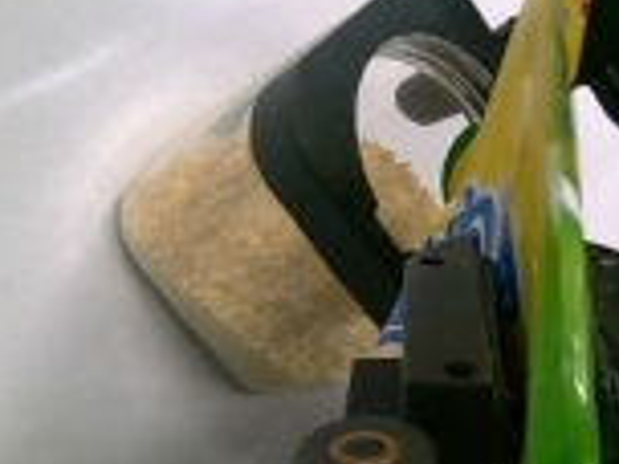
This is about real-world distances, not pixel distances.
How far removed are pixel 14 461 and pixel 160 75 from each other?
110mm

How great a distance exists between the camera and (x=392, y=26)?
195 millimetres

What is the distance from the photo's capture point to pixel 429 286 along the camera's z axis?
10.2cm

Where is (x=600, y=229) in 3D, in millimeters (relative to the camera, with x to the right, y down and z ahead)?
(122, -1, 358)

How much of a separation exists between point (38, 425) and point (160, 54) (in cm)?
10.7

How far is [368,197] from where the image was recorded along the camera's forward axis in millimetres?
176

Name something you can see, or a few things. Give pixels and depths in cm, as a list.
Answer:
- pouch [555, 319]: 8.1 cm
- jar [246, 250]: 20.1 cm

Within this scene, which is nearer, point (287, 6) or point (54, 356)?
point (54, 356)

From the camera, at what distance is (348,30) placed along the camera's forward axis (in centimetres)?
18.7

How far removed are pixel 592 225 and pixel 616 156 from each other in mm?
43

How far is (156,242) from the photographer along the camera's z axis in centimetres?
22.2

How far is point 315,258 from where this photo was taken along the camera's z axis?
0.197 metres

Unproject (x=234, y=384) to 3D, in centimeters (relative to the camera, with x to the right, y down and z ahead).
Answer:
(-2.0, 4.2, 24.2)

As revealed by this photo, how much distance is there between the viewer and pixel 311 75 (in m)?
0.178

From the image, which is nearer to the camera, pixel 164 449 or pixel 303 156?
pixel 303 156

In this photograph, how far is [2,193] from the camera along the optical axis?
22.1 centimetres

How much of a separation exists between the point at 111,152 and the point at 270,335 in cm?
6.6

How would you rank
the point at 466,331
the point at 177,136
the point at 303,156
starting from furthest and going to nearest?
the point at 177,136, the point at 303,156, the point at 466,331
